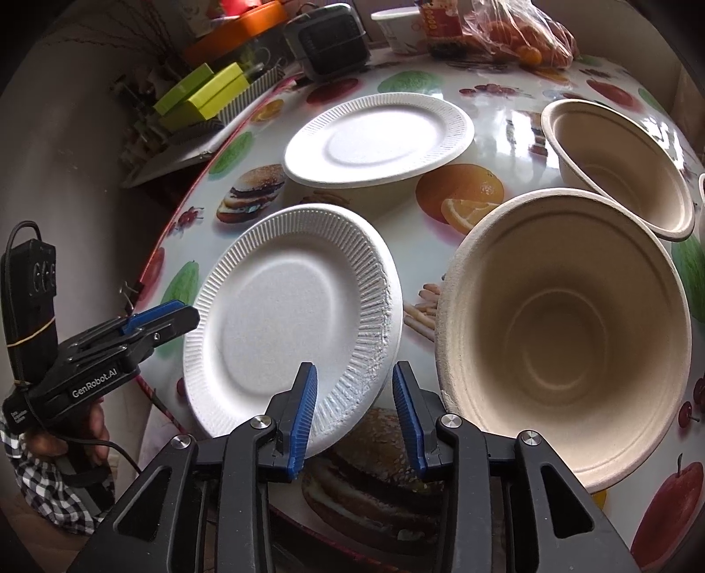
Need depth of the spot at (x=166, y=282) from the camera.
about 26.6cm

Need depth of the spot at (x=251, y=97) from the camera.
about 44.5cm

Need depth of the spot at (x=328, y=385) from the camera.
about 13.7cm

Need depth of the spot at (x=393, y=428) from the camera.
about 13.1cm

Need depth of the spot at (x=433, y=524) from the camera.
about 10.0cm

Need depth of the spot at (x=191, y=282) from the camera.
about 24.3cm

